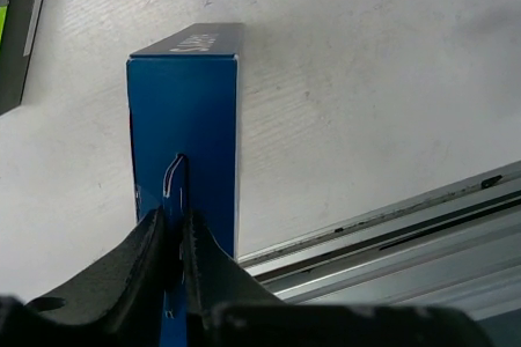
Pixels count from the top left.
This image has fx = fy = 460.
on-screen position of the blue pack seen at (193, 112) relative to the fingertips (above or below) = Above.
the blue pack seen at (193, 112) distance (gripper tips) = 1.3 inches.
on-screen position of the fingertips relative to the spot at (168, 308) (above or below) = Above.
